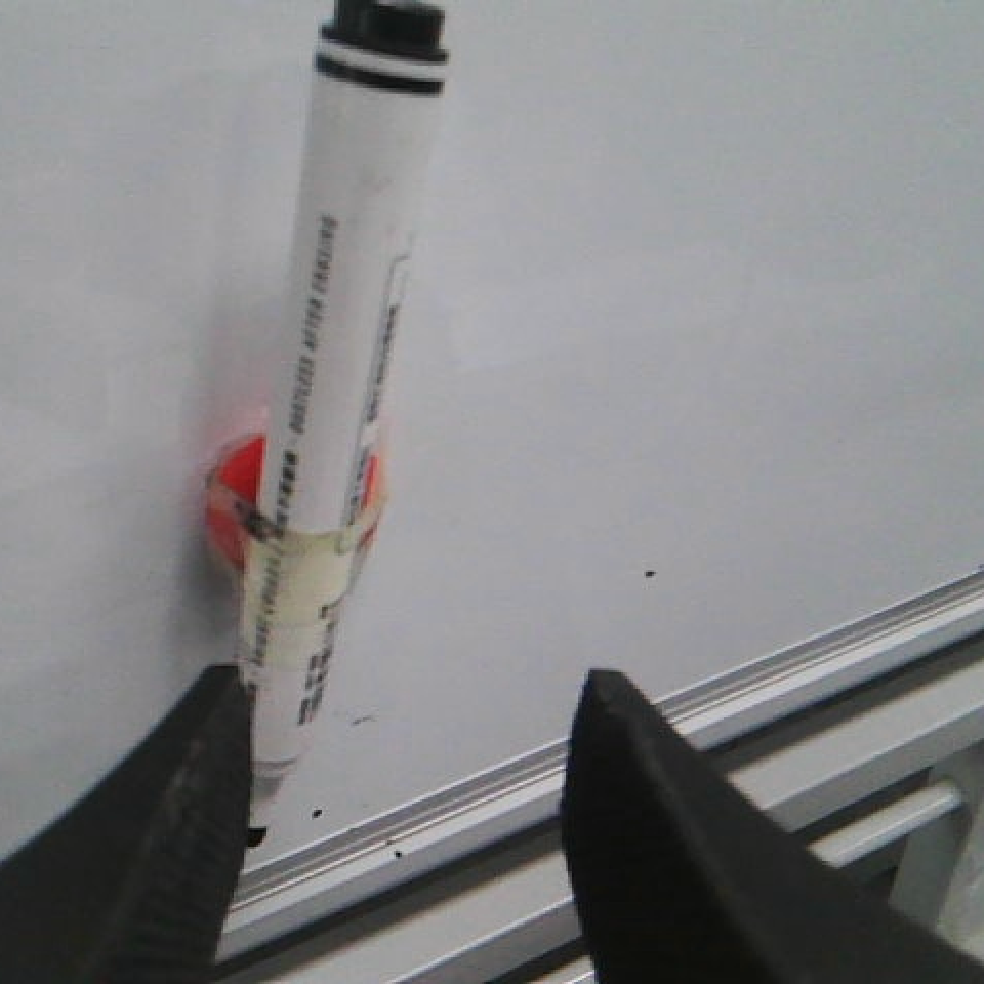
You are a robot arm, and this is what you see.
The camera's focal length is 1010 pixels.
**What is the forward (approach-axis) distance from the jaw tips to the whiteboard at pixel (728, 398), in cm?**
~9.5 centimeters

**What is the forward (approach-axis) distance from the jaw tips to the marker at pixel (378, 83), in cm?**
~2.2 centimeters

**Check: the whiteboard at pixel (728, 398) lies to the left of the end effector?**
no

